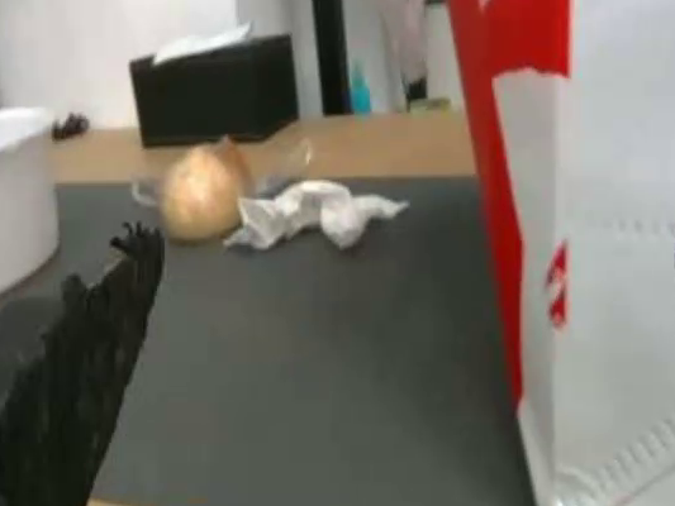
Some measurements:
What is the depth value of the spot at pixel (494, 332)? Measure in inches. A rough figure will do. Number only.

14

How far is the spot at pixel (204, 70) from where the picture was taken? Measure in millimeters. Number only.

866

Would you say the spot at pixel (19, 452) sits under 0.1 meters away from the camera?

yes

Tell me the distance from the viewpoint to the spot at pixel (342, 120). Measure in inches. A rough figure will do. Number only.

34

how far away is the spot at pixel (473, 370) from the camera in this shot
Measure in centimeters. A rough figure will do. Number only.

33

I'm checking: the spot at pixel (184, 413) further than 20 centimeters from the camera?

yes

